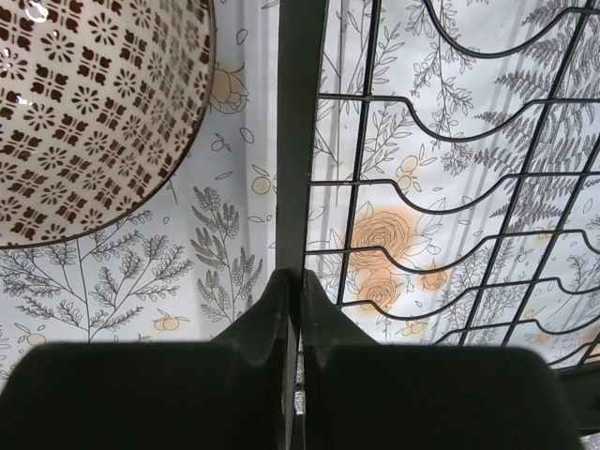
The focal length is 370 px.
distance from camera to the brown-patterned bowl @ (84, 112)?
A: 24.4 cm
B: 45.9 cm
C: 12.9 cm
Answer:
C
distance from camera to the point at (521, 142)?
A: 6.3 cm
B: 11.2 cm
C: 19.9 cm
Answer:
C
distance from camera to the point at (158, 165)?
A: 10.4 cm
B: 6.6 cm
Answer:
A
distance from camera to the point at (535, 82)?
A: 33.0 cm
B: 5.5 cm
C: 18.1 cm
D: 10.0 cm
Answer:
C
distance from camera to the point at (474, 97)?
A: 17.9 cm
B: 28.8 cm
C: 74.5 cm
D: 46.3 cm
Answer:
A
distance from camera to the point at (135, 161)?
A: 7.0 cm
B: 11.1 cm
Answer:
B
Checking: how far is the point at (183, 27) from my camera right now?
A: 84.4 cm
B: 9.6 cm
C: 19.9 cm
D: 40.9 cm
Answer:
B
